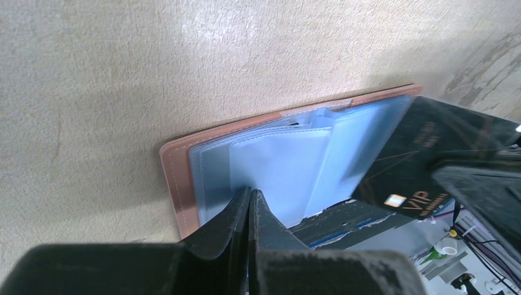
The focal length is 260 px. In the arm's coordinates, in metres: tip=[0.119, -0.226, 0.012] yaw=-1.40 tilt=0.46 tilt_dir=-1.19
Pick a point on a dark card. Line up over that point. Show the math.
Dark card: pixel (443, 131)
Going straight down, the gripper lands at: (244, 183)
Error right in the picture ≈ 0.107 m
Error up in the picture ≈ 0.028 m
Picture right, in the arm's axes = (cos(yaw), sin(yaw)) = (cos(-1.40), sin(-1.40)) = (0.170, -0.985)
Picture up, in the arm's axes = (-sin(yaw), cos(yaw)) = (0.985, 0.170)
Move = error right × picture right + error up × picture up = 0.107 × (0.170, -0.985) + 0.028 × (0.985, 0.170) = (0.046, -0.101) m
Goal = tip + move = (0.119, -0.226) + (0.046, -0.101) = (0.165, -0.327) m
Length of the move = √(0.046² + (-0.101)²) = 0.111 m
Lined up before moving (within 0.02 m)? 0.111 ≥ 0.02, so no
